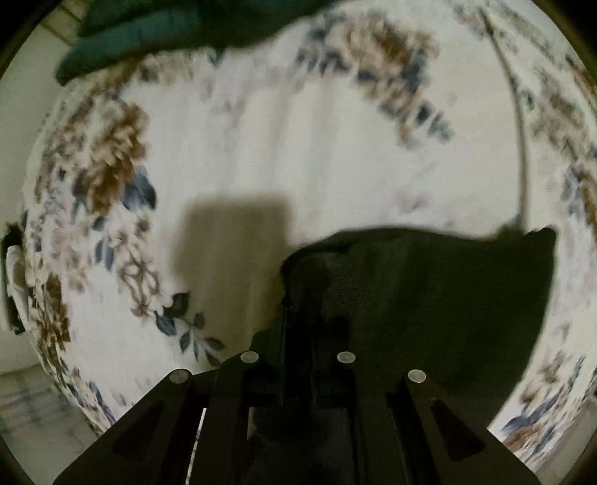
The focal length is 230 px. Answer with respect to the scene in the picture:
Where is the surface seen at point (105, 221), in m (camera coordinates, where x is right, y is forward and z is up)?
(-0.189, 0.172, 0.032)

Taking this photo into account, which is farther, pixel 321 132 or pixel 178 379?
pixel 321 132

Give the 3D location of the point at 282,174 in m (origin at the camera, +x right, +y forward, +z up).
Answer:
(-0.007, 0.148, 0.053)

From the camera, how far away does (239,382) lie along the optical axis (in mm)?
62

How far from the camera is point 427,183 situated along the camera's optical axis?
134 millimetres

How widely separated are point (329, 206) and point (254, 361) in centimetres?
10.6

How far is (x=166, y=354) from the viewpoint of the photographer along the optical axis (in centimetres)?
16.0

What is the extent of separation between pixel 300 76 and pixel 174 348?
0.813 feet

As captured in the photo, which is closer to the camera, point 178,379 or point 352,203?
point 178,379

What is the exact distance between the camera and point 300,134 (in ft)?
0.481

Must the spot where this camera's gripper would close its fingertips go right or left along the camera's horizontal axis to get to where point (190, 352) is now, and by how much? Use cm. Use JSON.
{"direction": "left", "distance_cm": 8.2}

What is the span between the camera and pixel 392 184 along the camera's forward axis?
0.453ft

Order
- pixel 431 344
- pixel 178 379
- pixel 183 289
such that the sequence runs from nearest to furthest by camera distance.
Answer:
1. pixel 178 379
2. pixel 431 344
3. pixel 183 289

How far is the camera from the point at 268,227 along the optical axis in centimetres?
14.9

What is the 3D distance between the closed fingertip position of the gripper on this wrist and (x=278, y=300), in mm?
21

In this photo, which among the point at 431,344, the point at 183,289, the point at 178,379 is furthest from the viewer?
the point at 183,289

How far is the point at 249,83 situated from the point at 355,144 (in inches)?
4.22

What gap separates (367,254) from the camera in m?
0.134

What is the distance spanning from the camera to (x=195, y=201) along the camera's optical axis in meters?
0.157

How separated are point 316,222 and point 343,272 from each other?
0.121 feet

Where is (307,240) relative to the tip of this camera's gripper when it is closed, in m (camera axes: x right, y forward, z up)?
(0.009, 0.016, 0.045)

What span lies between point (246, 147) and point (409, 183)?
0.119 meters

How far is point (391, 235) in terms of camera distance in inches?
5.42

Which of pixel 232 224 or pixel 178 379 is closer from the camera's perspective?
pixel 178 379

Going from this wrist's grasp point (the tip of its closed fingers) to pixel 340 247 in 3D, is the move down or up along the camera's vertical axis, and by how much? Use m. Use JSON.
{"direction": "up", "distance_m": 0.040}

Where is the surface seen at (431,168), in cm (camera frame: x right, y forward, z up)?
(10.1, 13.4, 6.1)

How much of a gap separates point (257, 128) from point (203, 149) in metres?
0.045
